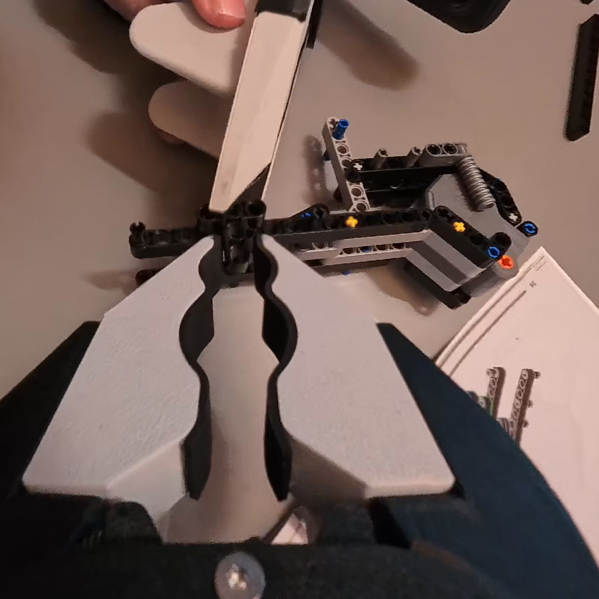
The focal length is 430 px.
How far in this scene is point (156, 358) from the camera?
3.24 inches

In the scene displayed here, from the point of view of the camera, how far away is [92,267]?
7.11 inches

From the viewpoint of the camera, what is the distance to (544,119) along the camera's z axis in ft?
0.885

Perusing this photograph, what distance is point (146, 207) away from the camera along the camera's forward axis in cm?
19.2

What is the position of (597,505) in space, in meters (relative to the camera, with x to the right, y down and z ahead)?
(0.137, 0.095, 0.234)

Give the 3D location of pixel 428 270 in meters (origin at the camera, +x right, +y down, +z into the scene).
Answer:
(0.056, -0.015, 0.208)

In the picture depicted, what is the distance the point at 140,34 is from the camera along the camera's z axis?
138 mm

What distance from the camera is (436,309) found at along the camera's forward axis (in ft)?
0.749

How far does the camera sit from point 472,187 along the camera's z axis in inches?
7.90

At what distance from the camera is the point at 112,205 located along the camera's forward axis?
0.615 feet

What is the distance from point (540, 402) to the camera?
0.235m

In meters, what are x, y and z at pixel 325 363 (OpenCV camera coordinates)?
(0.004, 0.012, 0.086)
